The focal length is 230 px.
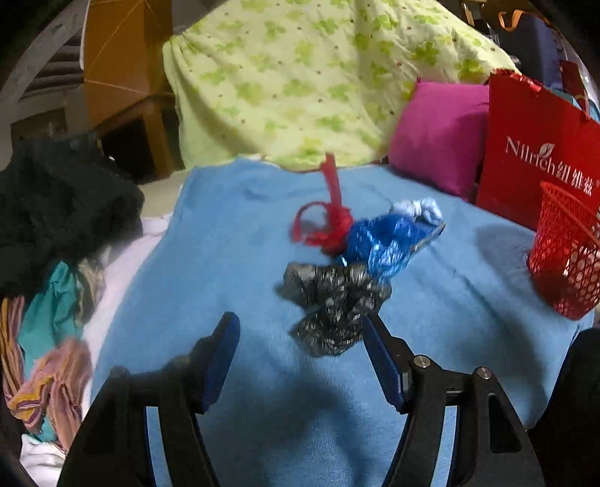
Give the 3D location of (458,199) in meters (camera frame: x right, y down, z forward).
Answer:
(0.385, -0.136, 0.446)

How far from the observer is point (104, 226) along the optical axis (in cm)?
40.1

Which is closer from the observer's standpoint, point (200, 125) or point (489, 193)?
point (489, 193)

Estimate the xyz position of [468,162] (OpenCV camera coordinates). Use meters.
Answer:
(0.403, -0.222, 0.401)

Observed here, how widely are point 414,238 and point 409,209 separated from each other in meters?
0.059

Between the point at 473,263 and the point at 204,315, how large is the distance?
1.239 ft

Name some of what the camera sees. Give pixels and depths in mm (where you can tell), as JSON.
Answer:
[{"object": "green patterned quilt", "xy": [300, 74], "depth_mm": 775}, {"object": "blue cloth", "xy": [232, 262], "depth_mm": 350}, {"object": "red bag strip", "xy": [329, 220]}, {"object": "crumpled black plastic bag", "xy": [331, 304], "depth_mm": 211}, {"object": "blue bag", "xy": [386, 239], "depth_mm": 243}, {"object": "red paper bag", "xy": [533, 158]}]

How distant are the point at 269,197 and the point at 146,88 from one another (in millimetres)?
768

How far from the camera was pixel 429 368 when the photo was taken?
0.066 meters

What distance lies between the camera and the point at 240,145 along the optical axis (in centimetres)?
84.0

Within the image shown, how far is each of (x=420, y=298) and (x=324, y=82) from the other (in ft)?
3.245

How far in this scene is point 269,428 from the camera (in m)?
0.147

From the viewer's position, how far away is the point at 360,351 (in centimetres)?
20.0

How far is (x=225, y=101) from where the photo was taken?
29.79 inches

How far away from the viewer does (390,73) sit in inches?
24.73

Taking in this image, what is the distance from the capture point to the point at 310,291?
0.240 meters

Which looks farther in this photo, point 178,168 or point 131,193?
point 178,168

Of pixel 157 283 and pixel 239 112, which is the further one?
pixel 239 112
